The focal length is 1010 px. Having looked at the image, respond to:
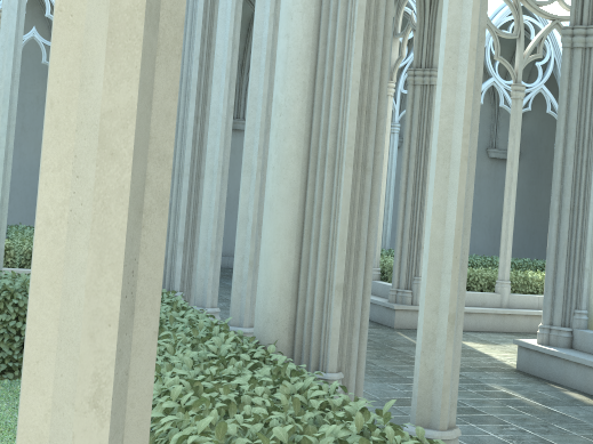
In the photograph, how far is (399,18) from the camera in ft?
57.2

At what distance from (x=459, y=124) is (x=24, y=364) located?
2.83 metres

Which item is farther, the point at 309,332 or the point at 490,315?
the point at 490,315

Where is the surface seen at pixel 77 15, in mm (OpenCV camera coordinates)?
(-340, -324, 1624)

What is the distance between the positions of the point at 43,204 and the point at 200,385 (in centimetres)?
267

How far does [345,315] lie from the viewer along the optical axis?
18.4ft

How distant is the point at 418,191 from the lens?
1575cm

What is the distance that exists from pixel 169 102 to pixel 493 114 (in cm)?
2941

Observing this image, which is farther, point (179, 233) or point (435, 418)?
point (179, 233)

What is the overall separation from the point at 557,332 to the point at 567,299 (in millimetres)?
398

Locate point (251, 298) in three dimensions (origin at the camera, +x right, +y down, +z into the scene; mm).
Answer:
(-315, 551, 7399)

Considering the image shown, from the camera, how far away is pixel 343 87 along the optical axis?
5.54 meters

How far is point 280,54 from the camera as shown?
5.71 m

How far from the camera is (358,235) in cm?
573

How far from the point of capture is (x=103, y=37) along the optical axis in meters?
1.59

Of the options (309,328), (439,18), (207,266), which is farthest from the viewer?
(439,18)

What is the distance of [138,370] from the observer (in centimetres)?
167

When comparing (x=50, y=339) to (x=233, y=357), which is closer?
(x=50, y=339)

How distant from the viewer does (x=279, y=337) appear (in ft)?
18.6

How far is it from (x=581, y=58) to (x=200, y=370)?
793cm

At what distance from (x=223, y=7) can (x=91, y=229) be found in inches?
286

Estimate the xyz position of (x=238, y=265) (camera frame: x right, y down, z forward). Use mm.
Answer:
(-413, 311, 7400)

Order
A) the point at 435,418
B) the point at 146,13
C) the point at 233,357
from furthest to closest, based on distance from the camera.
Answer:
the point at 233,357 → the point at 435,418 → the point at 146,13
